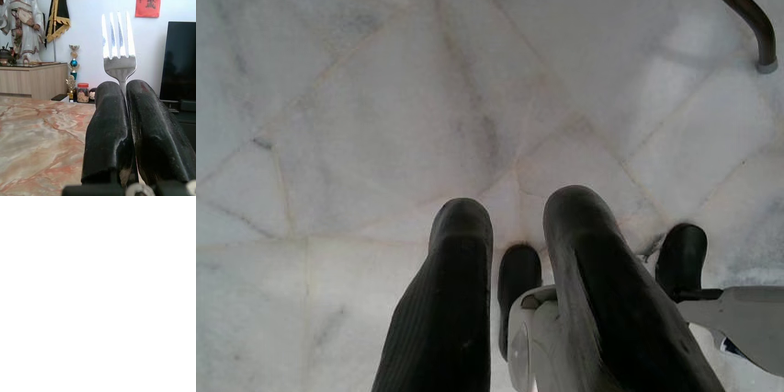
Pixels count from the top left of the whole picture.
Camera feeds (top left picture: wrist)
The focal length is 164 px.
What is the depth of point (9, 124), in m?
0.602
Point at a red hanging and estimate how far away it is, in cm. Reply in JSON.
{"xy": [146, 8], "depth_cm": 132.4}
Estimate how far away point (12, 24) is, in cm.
128.9
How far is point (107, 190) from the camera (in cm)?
6.3
